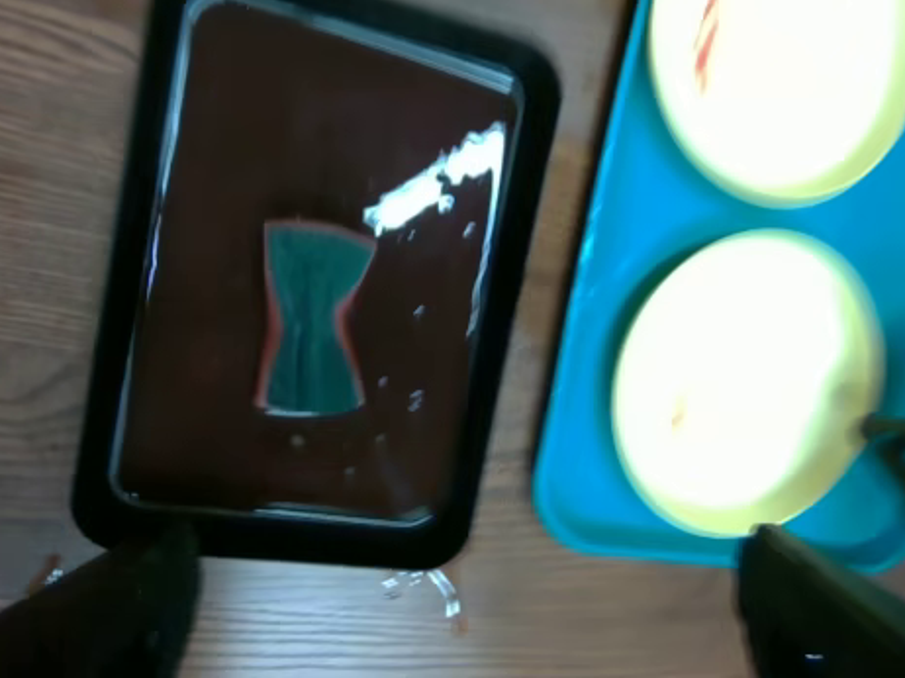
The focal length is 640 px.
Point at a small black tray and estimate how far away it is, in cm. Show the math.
Position in the image: (239, 533)
Opposite edges: (114, 245), (514, 311)
Apparent size = √((514 - 114)² + (311 - 245)²) = 405 px
Actual size ≈ 19.9 cm
Depth = focal length · actual size / apparent size = 640 · 19.9 / 405 = 31.4 cm
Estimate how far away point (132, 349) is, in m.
0.307
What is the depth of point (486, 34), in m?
0.321
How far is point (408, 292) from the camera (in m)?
0.341
